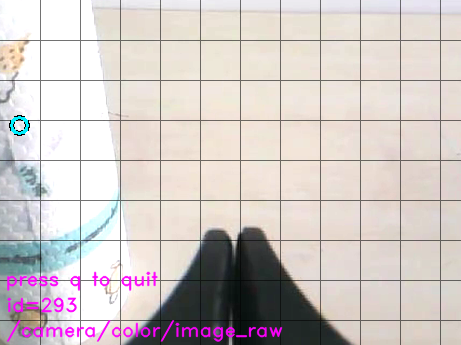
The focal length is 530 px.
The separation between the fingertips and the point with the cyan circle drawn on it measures 13.3 cm.
